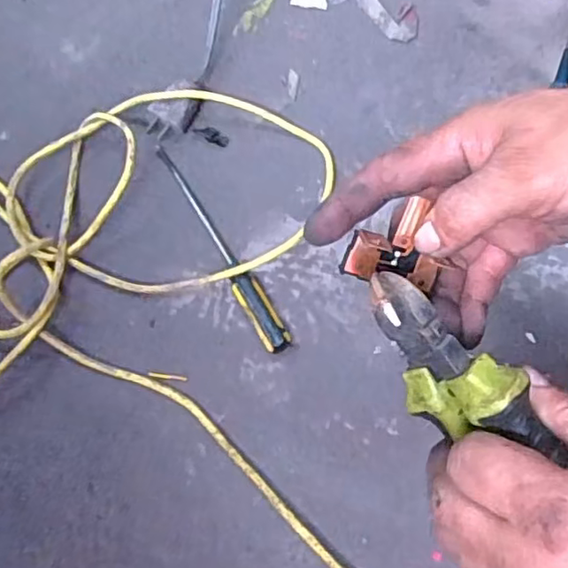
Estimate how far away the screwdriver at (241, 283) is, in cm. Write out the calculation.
Edge pixels: (162, 145), (283, 351)
True size across the view ≈ 19.4 cm
Apparent size = √((283 - 162)² + (351 - 145)²) = 239 px
Focal length ≈ 610 px
Depth = focal length × true size / apparent size = 610 × 19.4 / 239 = 49.5 cm
